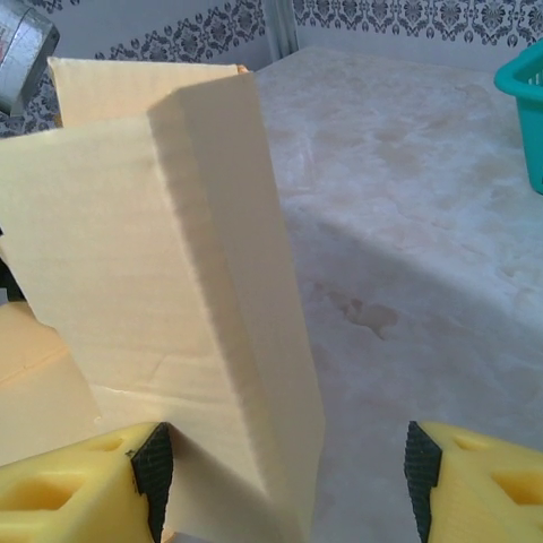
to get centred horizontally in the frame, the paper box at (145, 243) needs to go right.
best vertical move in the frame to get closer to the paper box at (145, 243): up
